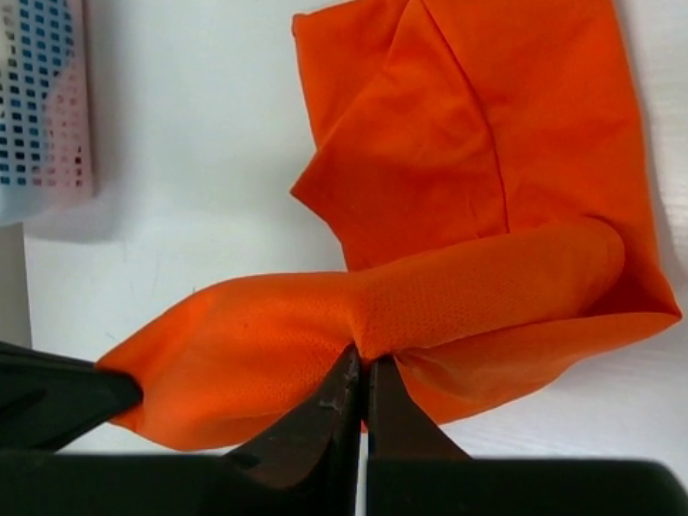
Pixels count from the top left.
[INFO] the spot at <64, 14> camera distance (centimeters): 51.9
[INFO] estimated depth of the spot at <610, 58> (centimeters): 24.6
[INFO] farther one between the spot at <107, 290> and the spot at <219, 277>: spot at <107, 290>
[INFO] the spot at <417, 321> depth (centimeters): 14.7
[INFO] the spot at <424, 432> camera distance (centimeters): 8.6
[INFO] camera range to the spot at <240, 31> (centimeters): 41.2
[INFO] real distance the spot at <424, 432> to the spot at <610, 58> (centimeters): 22.6
